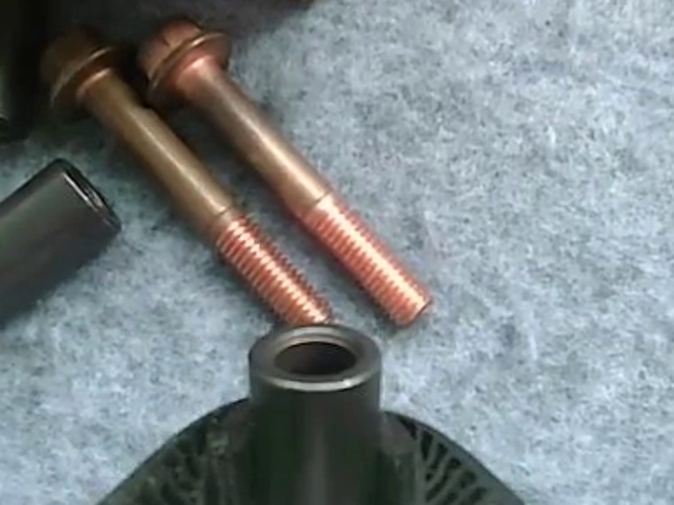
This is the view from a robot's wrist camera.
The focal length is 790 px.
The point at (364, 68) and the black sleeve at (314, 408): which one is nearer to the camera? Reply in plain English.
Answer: The black sleeve at (314, 408) is nearer.
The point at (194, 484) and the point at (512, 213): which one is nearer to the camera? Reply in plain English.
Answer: The point at (194, 484) is nearer.
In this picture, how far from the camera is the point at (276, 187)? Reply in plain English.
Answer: Around 6.1 inches.
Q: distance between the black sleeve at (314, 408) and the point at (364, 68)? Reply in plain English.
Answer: They're about 3.3 inches apart.
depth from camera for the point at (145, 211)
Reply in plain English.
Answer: Maybe 6.4 inches.
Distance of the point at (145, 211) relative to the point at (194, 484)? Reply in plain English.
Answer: Estimated: 2.9 inches.
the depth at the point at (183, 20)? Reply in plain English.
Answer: Roughly 6.1 inches.
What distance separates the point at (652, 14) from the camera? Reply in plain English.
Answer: Depth: 6.4 inches.
